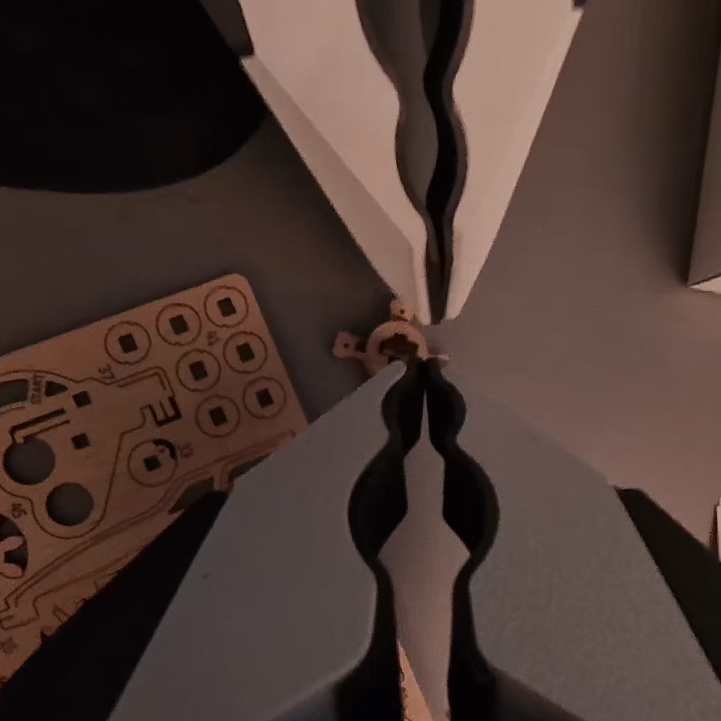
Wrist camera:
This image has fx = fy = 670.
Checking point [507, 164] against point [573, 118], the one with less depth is point [507, 164].
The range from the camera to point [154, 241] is one hundred seventy-seven millimetres.
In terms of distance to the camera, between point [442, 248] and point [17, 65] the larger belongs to point [17, 65].
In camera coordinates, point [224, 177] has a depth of one hundred seventy-nine millimetres.
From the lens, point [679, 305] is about one hundred eighty-four millimetres away.
